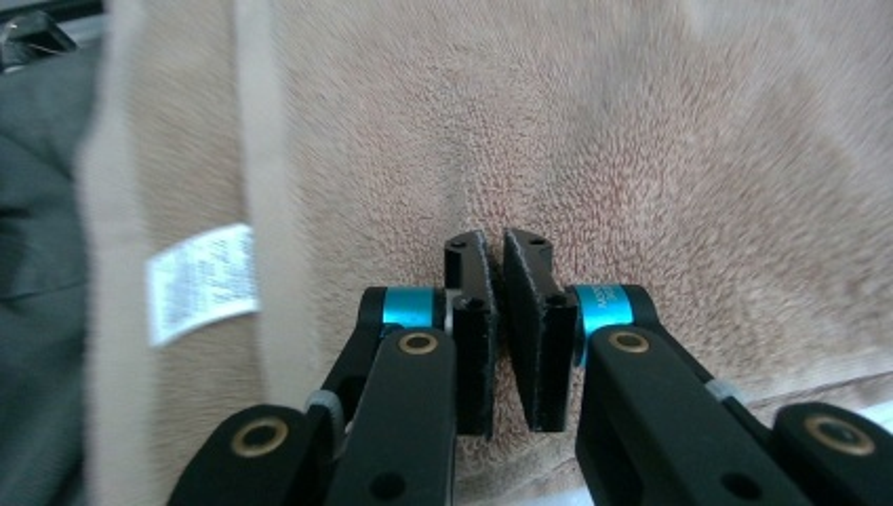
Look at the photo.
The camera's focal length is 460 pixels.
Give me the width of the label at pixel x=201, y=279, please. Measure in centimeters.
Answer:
3.4 centimeters, roughly.
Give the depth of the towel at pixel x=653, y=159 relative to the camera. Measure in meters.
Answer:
The camera is 0.165 meters from the towel at pixel x=653, y=159.
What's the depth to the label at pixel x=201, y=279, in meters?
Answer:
Roughly 0.150 meters.
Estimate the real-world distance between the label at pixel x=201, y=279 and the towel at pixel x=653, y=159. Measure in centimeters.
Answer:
Approximately 16.2 centimeters.
